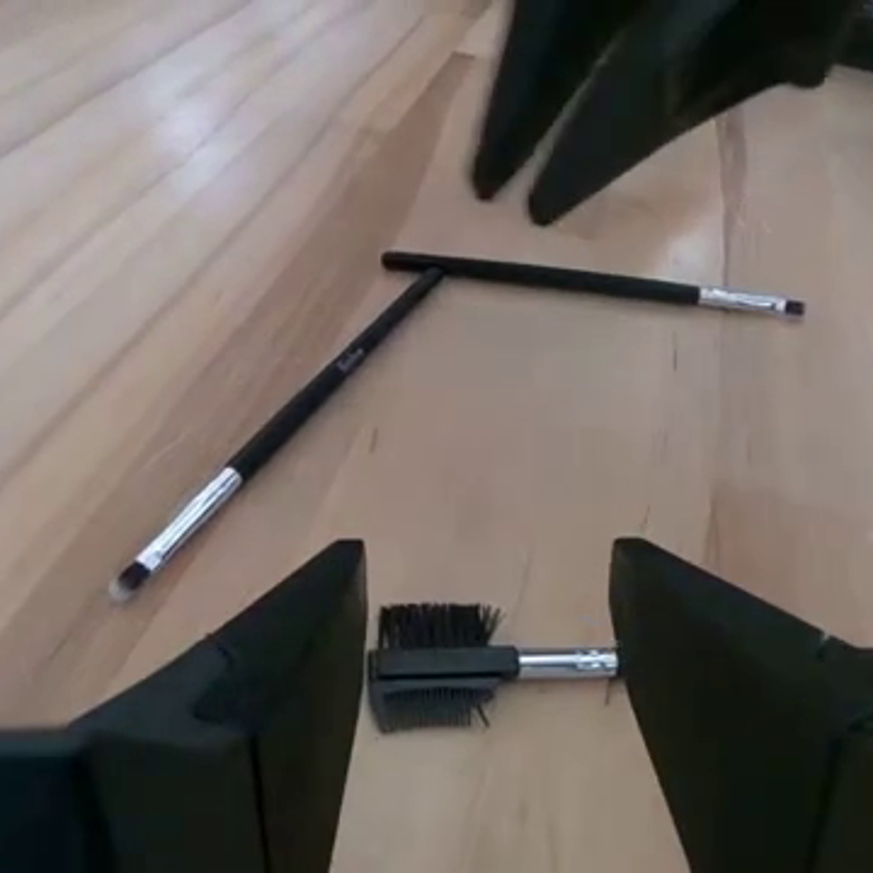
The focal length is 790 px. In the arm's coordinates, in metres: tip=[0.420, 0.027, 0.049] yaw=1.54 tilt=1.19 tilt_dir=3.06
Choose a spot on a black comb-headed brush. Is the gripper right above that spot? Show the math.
Black comb-headed brush: pixel (447, 665)
Going straight down, the gripper lands at: (439, 767)
Gap right in the picture ≈ 0.001 m
Gap up in the picture ≈ 0.019 m
Picture right, in the arm's axes = (cos(yaw), sin(yaw)) = (cos(1.54), sin(1.54)) = (0.031, 1.000)
Picture up, in the arm's axes = (-sin(yaw), cos(yaw)) = (-1.000, 0.031)
Move = gap right · picture right + gap up · picture up = 0.001 · (0.031, 1.000) + 0.019 · (-1.000, 0.031) = (-0.019, 0.002) m
New position = tip + move = (0.420, 0.027) + (-0.019, 0.002) = (0.401, 0.029) m
Length of the move = √((-0.019)² + 0.002²) = 0.019 m
Lined up (within 0.02 m)? 0.019 < 0.02, so yes
